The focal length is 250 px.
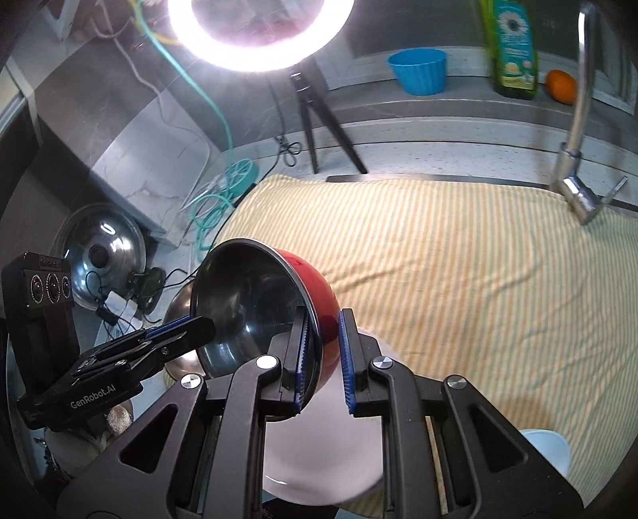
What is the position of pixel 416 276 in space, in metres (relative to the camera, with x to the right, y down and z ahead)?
(0.103, 0.026, 0.251)

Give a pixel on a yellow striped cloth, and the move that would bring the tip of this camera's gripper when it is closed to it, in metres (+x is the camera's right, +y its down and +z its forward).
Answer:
(458, 259), offset (0.149, -0.028, 0.109)

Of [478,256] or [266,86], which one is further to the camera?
[266,86]

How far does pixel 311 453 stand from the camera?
0.181m

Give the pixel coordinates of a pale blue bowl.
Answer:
(546, 447)

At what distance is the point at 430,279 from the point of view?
24.2 centimetres

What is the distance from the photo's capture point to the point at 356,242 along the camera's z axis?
0.309m

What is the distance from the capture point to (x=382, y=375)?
7.2cm

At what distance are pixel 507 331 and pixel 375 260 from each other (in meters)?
0.171

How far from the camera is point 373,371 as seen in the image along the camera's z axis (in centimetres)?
7.5

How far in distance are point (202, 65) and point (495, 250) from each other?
2.067 ft

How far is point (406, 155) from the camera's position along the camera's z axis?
0.398 metres

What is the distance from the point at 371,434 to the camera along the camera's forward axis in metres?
0.174

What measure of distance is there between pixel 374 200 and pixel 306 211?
0.108m

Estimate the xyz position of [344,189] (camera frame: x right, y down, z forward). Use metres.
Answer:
(0.037, -0.096, 0.370)

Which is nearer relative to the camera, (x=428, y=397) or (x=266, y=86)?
(x=428, y=397)

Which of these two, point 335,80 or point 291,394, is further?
point 335,80

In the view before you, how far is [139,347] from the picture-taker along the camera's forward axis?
0.107m

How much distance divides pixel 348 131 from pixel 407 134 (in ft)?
0.387

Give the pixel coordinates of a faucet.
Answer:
(578, 139)
